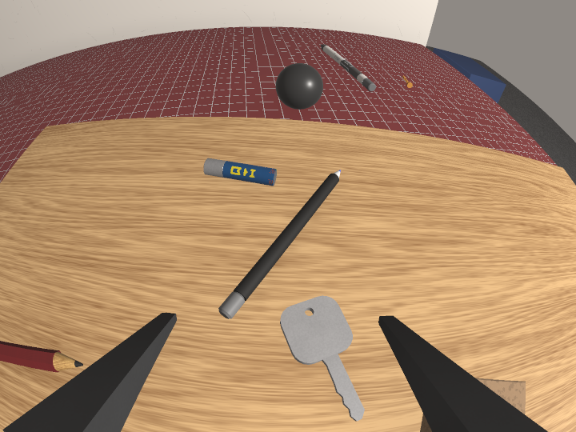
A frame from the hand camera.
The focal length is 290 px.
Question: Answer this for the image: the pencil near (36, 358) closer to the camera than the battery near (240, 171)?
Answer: yep

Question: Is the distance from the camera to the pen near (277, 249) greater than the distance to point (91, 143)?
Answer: nope

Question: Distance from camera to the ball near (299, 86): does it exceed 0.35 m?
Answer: nope

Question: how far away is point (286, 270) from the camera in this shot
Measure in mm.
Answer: 138 mm or so.

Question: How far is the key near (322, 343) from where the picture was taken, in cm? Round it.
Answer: I'd say 11 cm.

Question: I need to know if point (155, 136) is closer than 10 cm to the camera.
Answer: nope

